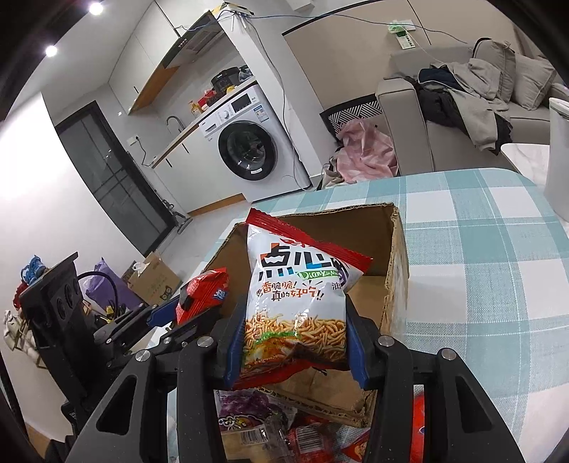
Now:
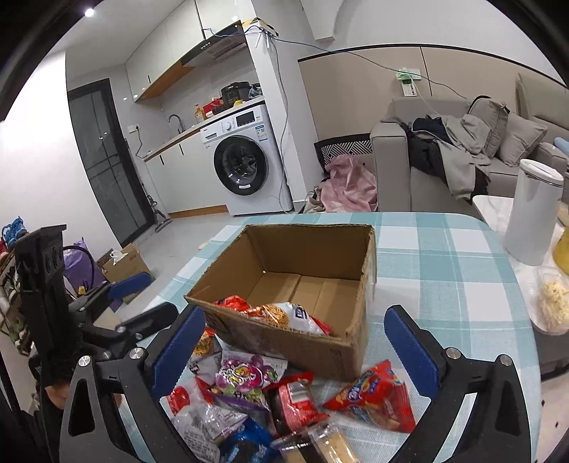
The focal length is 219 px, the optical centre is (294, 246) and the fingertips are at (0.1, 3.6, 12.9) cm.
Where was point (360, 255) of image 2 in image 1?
[384, 246]
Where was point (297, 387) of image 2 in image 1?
[308, 434]
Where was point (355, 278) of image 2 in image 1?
[382, 274]
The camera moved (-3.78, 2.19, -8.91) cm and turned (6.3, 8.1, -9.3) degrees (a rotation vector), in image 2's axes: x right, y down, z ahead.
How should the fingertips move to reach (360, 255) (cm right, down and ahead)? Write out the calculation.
In image 1: (384, 246)
Lens distortion: small
With the camera's turn undone = (384, 246) rotated by (-6.3, -8.1, 9.3) degrees = (347, 281)
Disparity in y = 281 - 255 = 26 px
Pixels from centre = 281 - 246 = 35 px
Depth = (focal length × move down - pixels from centre × move ahead) / disparity = (219 × 2.19 - 35 × (-8.91)) / 26 = (479.61 - (-311.85)) / 26 = 791.46 / 26 = 30.4 cm
Right of the camera ≈ 9.5 cm
Down from the camera ≈ 1.2 cm
Offset = (right, down, depth) - fingertips = (9.5, 1.2, 30.4) - (0.1, 3.6, 12.9) = (9.4, -2.4, 17.5) cm
Is that point where the fingertips would close? no
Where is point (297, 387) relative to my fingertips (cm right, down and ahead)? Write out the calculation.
In image 1: (308, 434)
Lens distortion: too large to triangulate
Depth ≈ 21.4 cm
Right of the camera ≈ 0.3 cm
Down from the camera ≈ 16.1 cm
Offset = (right, down, depth) - fingertips = (0.3, 16.1, 21.4) - (0.1, 3.6, 12.9) = (0.2, 12.5, 8.5) cm
Is that point where the fingertips would close? no
